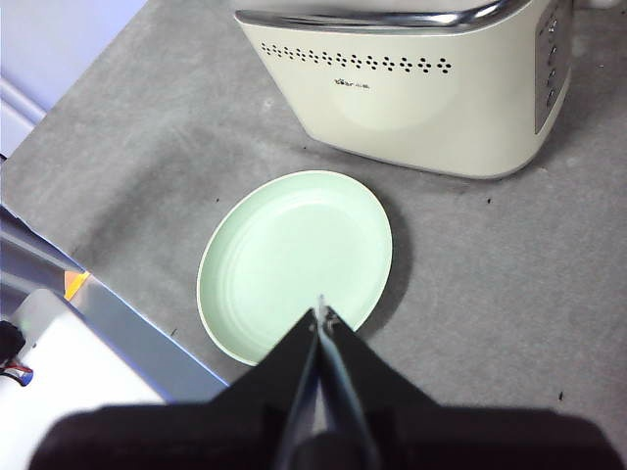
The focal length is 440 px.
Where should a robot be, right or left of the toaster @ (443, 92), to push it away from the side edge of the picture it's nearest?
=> Right.
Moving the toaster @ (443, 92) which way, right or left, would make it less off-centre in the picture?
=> Left.
